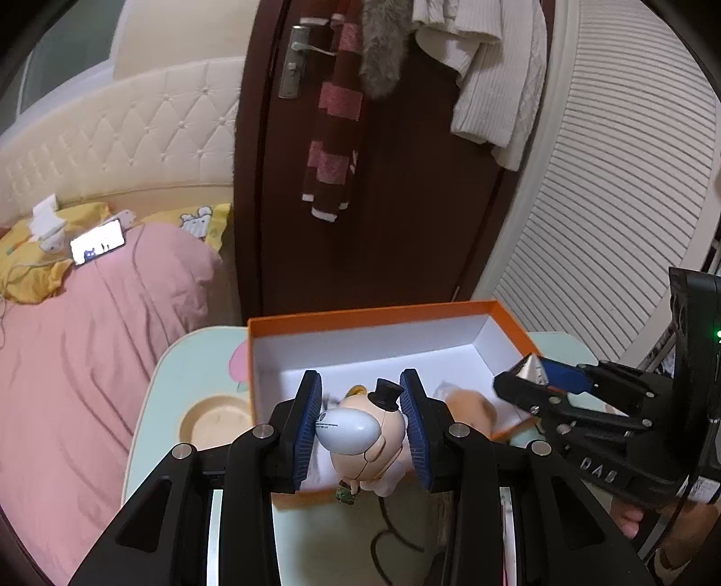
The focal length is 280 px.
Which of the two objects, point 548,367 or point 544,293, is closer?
point 548,367

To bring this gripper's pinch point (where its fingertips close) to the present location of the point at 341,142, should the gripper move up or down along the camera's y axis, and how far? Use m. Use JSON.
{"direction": "up", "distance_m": 0.384}

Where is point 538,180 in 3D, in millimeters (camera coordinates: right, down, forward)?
(535, -374, 639)

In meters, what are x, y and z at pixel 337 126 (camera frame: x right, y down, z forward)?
(-0.047, -0.373, 0.488)

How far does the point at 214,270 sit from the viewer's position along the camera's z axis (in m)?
0.531

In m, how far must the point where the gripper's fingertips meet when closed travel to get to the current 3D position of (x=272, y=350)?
0.106

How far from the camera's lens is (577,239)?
54.0cm

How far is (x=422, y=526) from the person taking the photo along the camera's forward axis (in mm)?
147

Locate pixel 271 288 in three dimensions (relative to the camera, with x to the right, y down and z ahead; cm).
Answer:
(-27.2, -5.3, 82.8)

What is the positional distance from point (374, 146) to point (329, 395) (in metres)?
0.599

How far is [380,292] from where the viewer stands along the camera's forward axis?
90.2 cm

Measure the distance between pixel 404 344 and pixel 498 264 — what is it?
73.4 cm

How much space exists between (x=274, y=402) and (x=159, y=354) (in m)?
0.259

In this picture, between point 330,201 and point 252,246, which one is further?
point 252,246

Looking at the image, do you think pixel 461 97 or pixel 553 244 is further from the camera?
pixel 553 244

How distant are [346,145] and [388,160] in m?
0.141

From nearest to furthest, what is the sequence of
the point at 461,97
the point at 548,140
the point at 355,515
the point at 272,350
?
the point at 355,515 < the point at 272,350 < the point at 461,97 < the point at 548,140

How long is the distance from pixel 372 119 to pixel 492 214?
46.0cm

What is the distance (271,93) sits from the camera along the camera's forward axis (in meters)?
0.478

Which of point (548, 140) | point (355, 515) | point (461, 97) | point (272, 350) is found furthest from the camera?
point (548, 140)

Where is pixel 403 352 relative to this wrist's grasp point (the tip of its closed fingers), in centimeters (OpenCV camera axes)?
(4.3, 1.1, 13.6)

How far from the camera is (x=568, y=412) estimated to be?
0.337ft

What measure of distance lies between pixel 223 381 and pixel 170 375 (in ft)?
0.184

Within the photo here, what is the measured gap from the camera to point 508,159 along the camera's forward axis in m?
0.573

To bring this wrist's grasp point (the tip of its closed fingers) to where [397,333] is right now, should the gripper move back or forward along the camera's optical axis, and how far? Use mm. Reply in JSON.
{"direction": "forward", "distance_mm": 113}

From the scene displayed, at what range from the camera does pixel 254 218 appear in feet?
2.170

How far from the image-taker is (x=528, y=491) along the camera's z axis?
5.0 centimetres
